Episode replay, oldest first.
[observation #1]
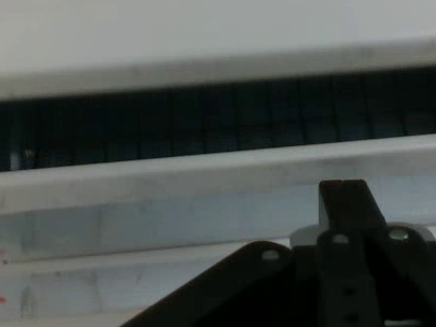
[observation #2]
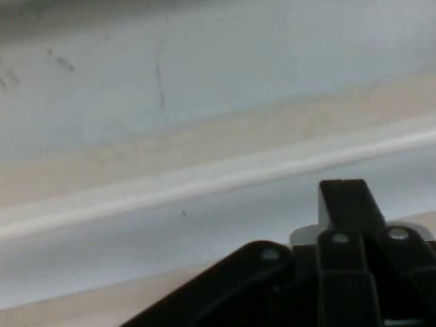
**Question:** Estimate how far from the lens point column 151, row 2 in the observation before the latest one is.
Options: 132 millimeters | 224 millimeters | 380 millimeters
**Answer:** 224 millimeters

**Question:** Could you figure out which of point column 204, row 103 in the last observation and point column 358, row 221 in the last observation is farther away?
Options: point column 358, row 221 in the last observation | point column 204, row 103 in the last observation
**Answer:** point column 204, row 103 in the last observation

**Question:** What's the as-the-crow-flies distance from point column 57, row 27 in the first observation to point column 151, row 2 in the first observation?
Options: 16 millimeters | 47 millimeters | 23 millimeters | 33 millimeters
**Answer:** 33 millimeters

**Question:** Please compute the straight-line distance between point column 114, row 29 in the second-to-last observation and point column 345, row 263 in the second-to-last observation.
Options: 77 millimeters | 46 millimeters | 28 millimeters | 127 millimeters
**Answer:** 127 millimeters

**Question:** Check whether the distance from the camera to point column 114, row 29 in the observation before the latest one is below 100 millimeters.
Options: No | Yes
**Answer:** No

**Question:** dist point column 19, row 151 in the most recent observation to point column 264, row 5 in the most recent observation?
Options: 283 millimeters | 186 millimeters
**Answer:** 186 millimeters

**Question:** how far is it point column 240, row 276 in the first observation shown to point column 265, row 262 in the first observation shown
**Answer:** 8 millimeters.

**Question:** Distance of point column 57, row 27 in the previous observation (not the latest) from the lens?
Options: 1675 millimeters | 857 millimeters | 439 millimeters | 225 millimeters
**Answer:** 225 millimeters

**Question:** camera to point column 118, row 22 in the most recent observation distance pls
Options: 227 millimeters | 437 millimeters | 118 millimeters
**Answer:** 437 millimeters

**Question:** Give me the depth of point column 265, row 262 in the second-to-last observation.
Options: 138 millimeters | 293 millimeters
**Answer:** 138 millimeters

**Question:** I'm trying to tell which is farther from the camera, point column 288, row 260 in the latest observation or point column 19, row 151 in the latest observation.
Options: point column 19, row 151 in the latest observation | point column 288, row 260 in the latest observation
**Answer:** point column 19, row 151 in the latest observation

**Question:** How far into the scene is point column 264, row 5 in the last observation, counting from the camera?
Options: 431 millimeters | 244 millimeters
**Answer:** 431 millimeters

